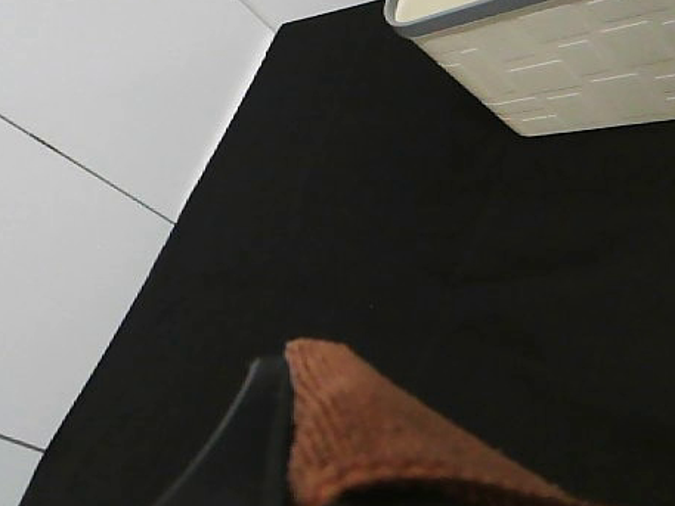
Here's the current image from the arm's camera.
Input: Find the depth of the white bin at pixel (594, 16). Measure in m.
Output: 0.583 m.
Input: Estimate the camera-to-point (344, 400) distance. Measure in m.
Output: 0.100 m or so.
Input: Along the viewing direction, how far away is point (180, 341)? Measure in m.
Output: It's about 1.029 m away.
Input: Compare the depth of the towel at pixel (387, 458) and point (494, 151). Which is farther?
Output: Point (494, 151) is deeper.
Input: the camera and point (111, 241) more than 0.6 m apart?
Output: yep
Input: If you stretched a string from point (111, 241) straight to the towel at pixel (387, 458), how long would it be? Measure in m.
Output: approx 1.121 m
